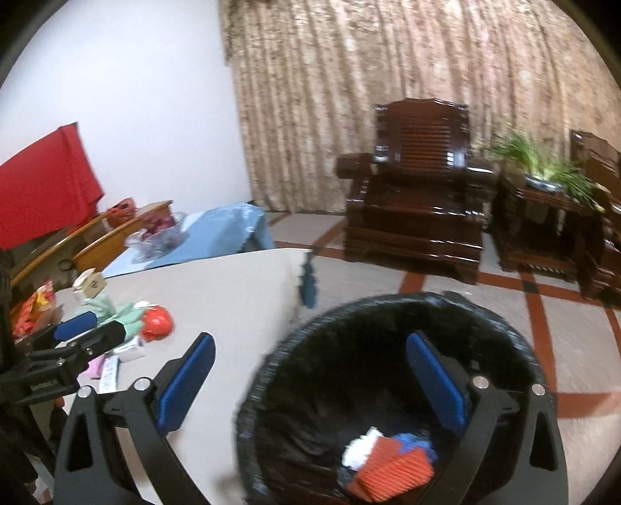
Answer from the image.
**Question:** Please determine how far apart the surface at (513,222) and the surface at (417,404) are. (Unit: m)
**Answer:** 1.20 m

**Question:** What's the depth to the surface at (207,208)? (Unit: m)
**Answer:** 2.17 m

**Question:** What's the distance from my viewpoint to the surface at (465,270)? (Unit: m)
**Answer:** 1.04 m

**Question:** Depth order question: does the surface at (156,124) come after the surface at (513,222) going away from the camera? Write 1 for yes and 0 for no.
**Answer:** 1

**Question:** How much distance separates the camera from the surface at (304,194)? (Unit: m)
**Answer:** 2.35 m

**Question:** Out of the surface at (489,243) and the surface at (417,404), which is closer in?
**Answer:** the surface at (417,404)

